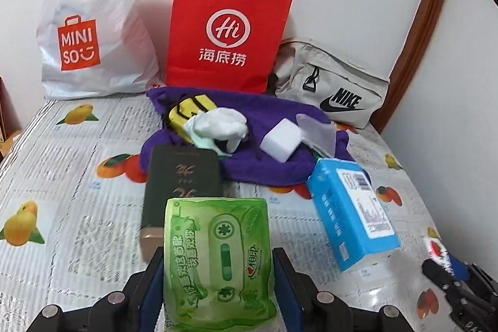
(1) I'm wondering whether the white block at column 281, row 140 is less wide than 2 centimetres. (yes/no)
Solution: No
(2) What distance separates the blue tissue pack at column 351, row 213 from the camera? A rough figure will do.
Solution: 26 centimetres
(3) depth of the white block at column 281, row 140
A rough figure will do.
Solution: 36 centimetres
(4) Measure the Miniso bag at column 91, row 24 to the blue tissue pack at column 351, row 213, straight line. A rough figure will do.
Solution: 48 centimetres
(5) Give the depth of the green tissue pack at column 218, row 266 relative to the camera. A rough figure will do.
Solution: 10 centimetres
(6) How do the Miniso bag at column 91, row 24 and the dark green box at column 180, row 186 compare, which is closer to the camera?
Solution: The dark green box
